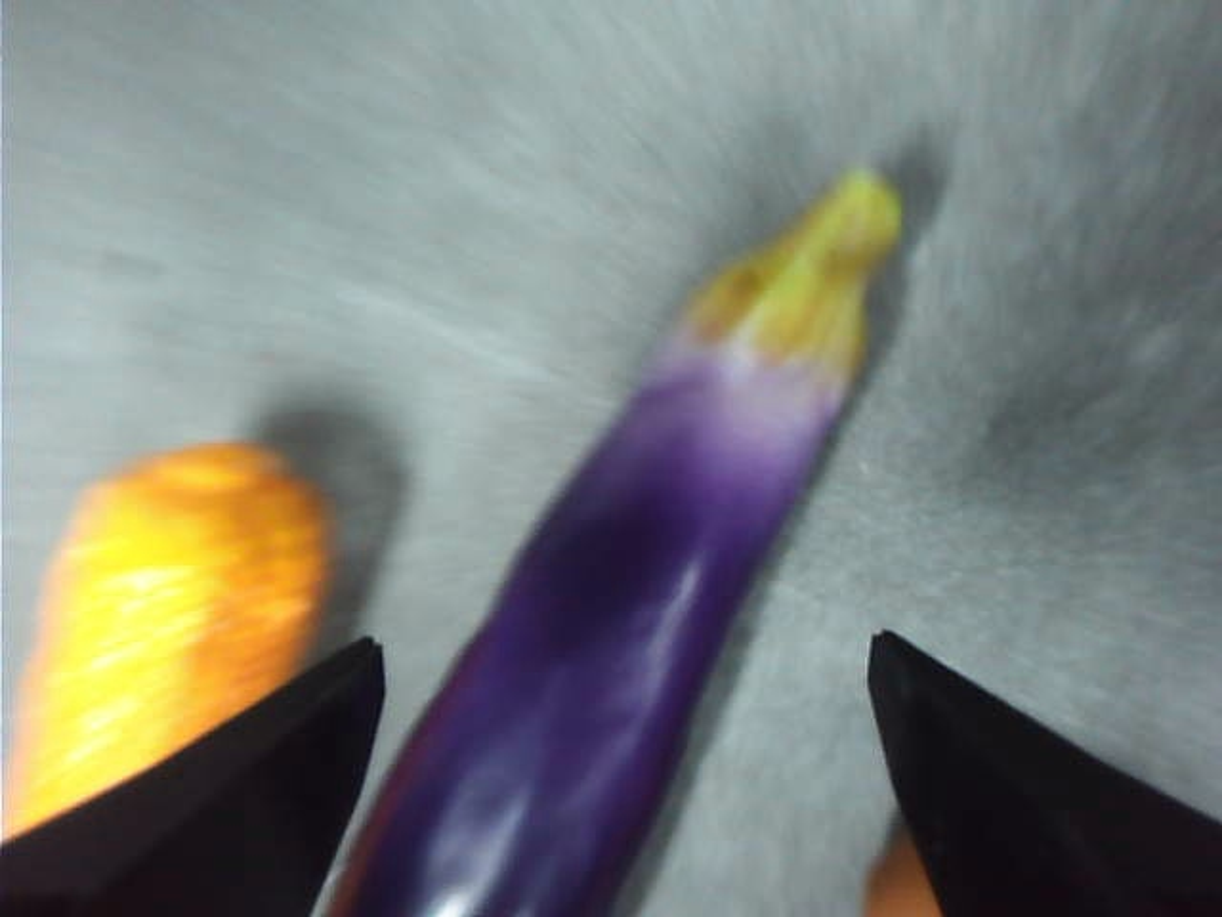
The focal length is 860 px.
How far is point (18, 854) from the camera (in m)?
0.071
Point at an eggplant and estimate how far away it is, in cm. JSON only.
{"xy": [611, 650], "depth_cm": 13.2}
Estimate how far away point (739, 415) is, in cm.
13.8
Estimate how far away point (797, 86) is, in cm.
16.7
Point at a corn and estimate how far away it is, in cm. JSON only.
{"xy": [155, 593], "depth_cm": 15.7}
